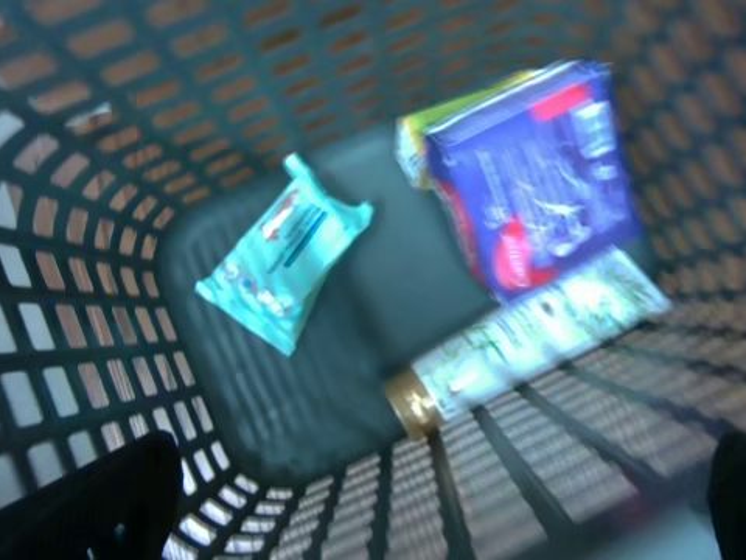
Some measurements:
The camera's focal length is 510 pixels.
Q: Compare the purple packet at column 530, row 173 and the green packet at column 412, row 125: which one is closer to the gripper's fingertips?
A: purple packet
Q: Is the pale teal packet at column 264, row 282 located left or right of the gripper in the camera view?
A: left
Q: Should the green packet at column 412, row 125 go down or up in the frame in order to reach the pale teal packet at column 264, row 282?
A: down
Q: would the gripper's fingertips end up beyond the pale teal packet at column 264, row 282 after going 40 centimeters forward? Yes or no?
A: yes
